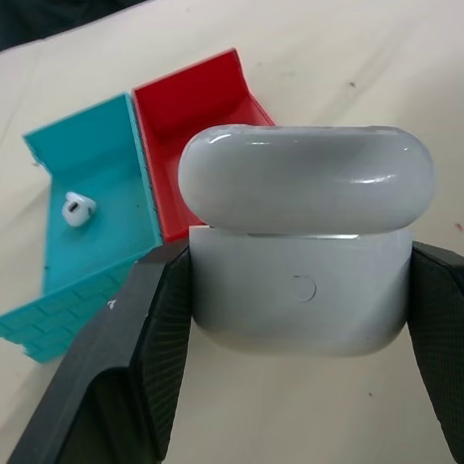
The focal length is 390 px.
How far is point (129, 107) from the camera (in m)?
0.29
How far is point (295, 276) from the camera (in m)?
0.08
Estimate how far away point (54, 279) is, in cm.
26.0
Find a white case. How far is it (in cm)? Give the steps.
Location: (301, 240)
Edge pixels: (193, 289), (406, 293)
Size in pixels = sqrt((406 - 193)**2 + (293 - 289)**2) = 213 px
Actual size ~ 4.8 cm
Distance from the camera = focal length * actual size / size in pixels = 390 * 4.8 / 213 = 8.8 cm
